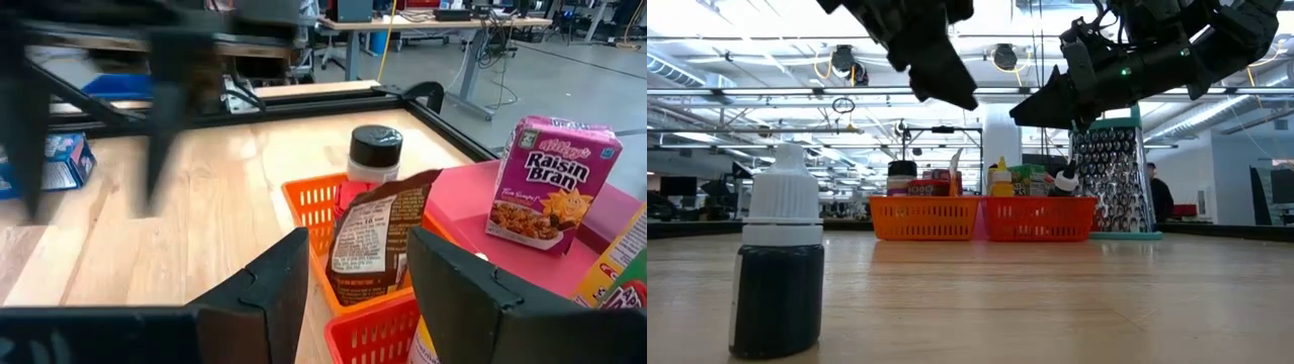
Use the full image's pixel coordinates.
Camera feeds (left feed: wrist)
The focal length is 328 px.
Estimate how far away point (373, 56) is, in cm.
382.5
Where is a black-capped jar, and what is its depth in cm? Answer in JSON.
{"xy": [374, 152], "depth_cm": 26.7}
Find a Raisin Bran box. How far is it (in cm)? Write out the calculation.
Pixel: (551, 182)
Edge pixels: (534, 247), (571, 122)
Size in pixels = sqrt((571 - 534)**2 + (247 - 122)**2) = 130 px
Actual size ~ 12.3 cm
Distance from the camera = focal length * actual size / size in pixels = 328 * 12.3 / 130 = 31.0 cm
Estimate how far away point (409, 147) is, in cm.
50.9
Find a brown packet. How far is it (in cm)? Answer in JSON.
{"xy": [376, 243], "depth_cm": 23.0}
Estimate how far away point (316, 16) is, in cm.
206.7
